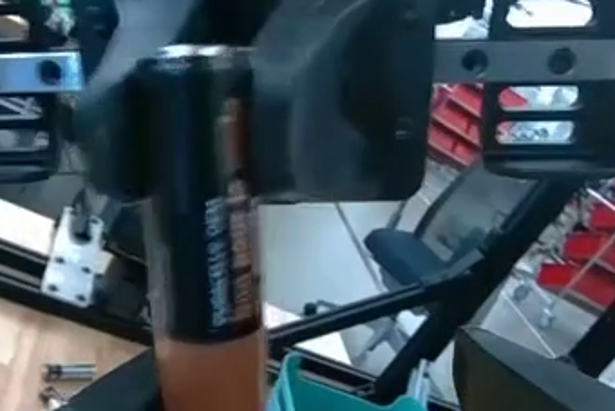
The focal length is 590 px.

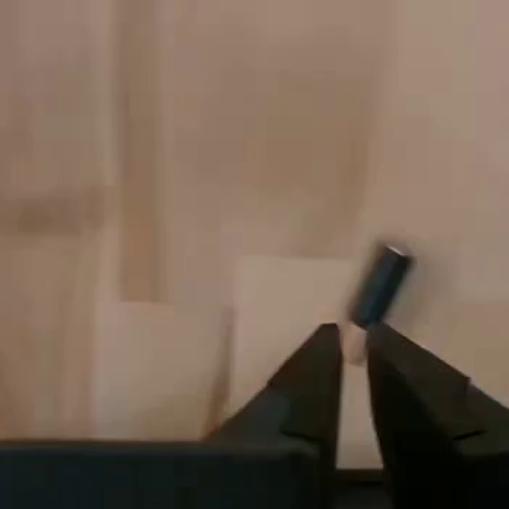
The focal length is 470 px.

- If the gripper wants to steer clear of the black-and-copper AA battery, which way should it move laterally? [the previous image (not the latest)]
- Right
